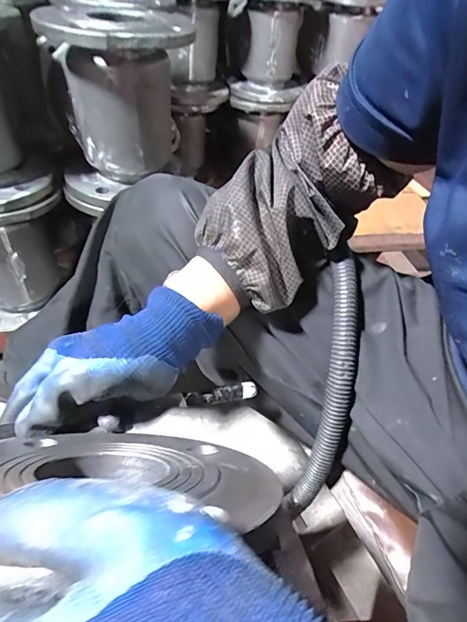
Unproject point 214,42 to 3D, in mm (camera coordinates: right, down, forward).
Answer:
(-39, -558, 850)

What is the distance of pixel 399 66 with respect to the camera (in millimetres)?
237

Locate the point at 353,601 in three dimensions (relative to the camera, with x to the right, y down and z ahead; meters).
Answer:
(0.153, 0.370, 0.517)

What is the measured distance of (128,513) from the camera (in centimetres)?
11.1

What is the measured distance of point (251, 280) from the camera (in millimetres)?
314

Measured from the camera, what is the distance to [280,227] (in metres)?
0.311

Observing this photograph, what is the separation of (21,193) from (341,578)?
64.6cm

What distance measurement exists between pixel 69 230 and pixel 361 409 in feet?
2.081

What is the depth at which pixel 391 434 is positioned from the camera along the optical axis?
1.038 feet

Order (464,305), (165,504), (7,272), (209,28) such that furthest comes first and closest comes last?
(209,28), (7,272), (464,305), (165,504)

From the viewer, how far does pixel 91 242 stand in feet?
1.416

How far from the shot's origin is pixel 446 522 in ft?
0.908

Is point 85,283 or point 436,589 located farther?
point 85,283

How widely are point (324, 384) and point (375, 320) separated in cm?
7.3

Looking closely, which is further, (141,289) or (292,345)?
(141,289)

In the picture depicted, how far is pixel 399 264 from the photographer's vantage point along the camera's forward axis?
97.2 centimetres

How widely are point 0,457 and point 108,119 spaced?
1.295ft

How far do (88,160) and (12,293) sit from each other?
0.230 m

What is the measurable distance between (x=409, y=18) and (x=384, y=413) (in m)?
0.266

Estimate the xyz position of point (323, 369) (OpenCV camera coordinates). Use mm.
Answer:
(81, 53, 365)

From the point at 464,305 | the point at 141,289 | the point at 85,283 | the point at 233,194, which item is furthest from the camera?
the point at 85,283

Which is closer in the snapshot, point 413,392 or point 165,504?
point 165,504

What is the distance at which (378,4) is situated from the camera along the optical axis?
81.9cm
